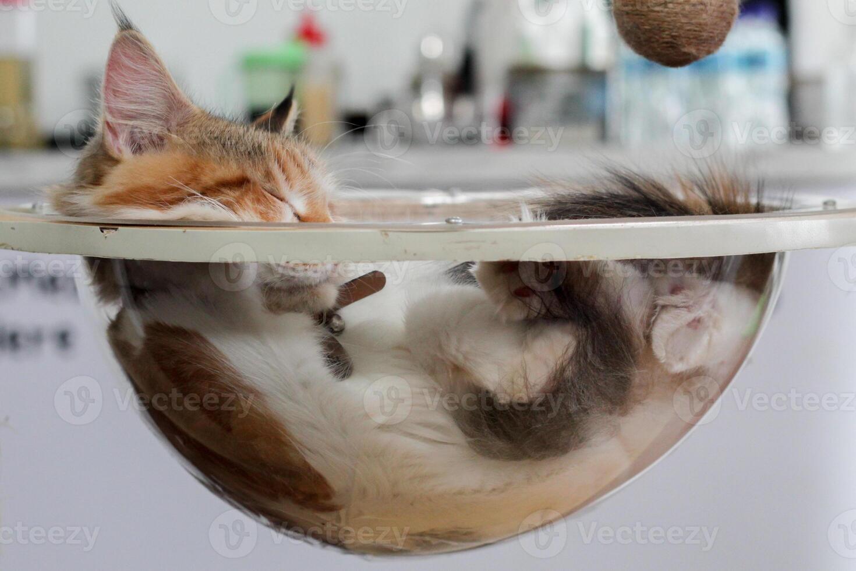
The estimated depth of the transparent acrylic dome at (423, 361) from the camera is 608 millimeters.
